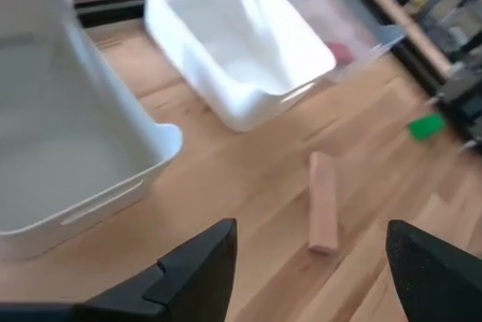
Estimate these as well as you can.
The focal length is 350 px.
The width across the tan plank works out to 3.3 cm.
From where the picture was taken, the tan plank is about 39.3 cm away.
